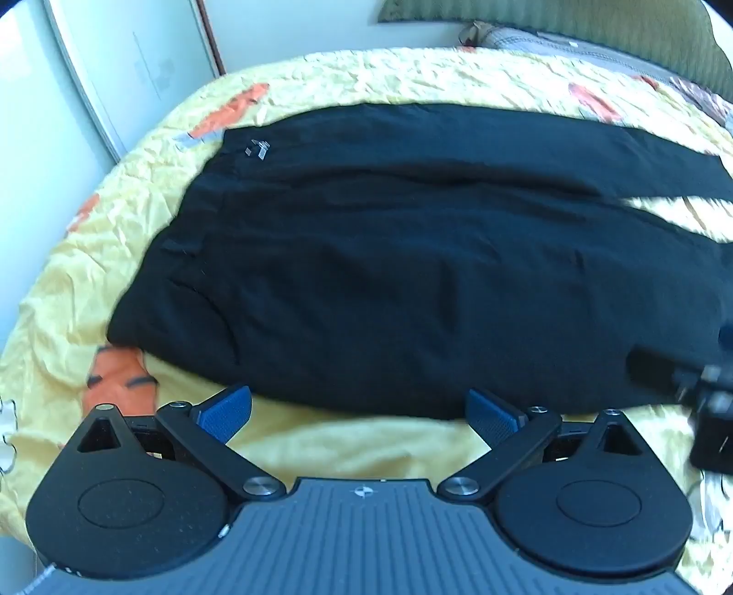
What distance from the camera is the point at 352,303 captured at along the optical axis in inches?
7.91

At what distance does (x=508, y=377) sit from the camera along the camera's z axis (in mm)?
166

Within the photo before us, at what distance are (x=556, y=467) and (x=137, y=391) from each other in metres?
0.234

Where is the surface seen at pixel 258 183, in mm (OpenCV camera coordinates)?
(-90, -108, 276)

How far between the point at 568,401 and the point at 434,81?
1.605ft

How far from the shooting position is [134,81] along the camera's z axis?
2.389ft

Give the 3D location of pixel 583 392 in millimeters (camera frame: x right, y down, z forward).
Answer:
(123, 48, 156)

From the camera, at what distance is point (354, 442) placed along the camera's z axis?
5.95 inches

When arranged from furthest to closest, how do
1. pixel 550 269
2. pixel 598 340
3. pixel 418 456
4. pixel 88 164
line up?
pixel 88 164, pixel 550 269, pixel 598 340, pixel 418 456

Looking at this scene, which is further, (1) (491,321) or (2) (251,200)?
(2) (251,200)

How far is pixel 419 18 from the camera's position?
100.4 cm

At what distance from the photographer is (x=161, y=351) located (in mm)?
197

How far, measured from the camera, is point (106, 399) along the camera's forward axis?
18.6cm

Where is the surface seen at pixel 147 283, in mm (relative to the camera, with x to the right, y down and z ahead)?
(-165, -18, 226)

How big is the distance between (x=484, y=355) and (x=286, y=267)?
5.27 inches

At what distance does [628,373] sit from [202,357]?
0.849 feet

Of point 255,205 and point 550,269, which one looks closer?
point 550,269

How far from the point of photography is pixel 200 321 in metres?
0.203

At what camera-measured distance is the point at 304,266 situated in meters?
0.217

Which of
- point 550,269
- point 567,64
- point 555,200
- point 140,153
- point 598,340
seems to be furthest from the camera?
point 567,64

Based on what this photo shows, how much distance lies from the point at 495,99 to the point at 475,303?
0.367m

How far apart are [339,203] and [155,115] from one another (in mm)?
1105

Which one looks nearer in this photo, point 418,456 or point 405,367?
point 418,456
